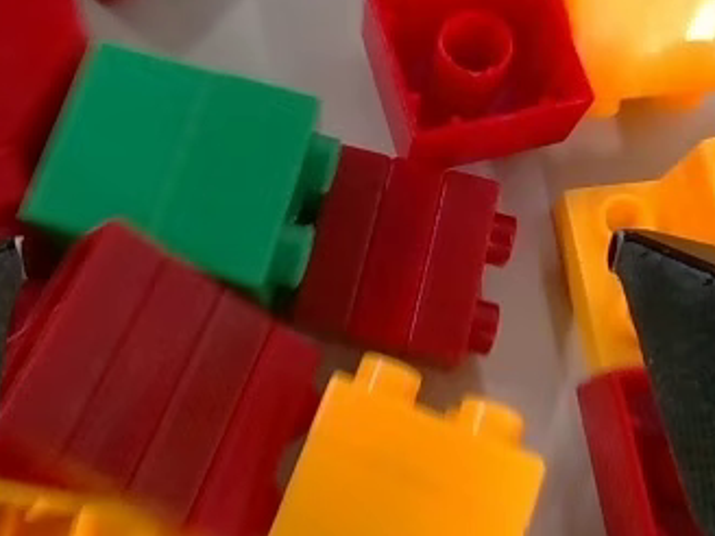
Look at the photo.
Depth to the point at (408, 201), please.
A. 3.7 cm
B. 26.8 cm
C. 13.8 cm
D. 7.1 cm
C
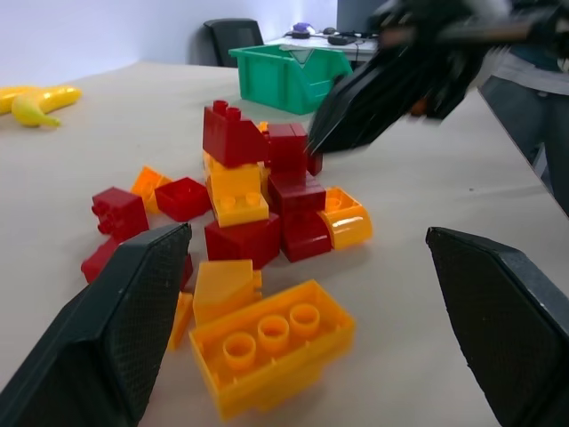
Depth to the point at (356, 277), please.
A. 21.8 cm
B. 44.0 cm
A
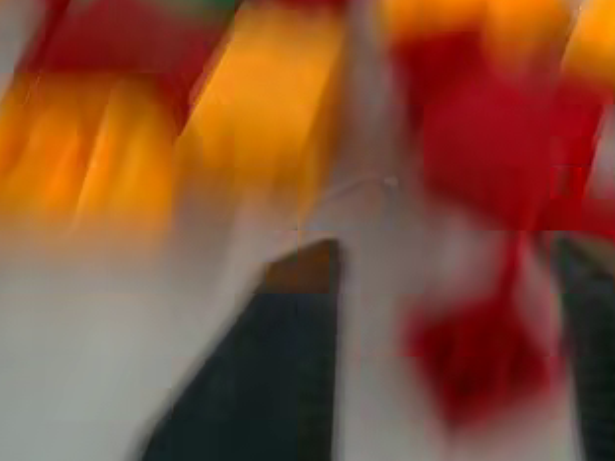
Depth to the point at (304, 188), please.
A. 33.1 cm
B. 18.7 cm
B
